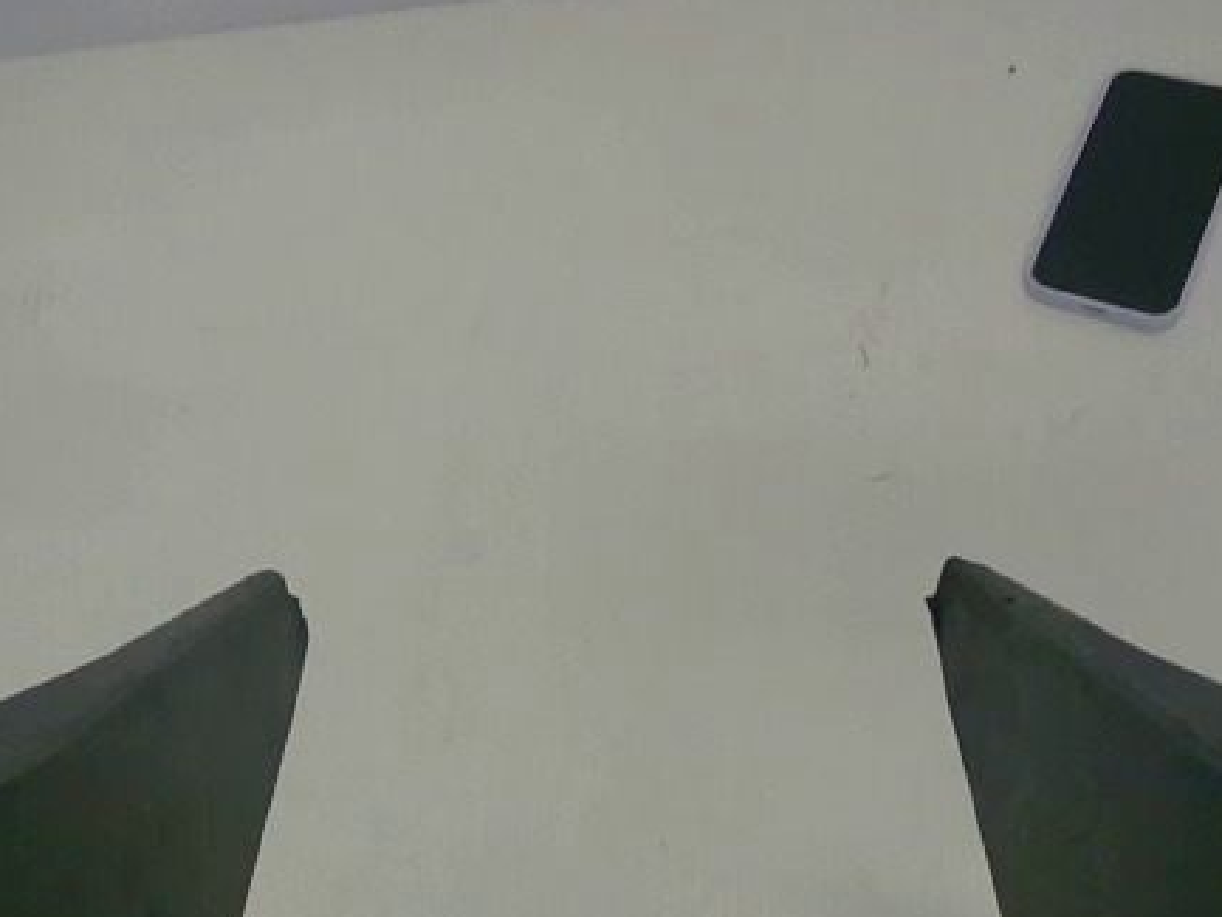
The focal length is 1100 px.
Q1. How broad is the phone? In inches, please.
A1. 2.7

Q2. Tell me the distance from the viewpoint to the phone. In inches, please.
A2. 21.3

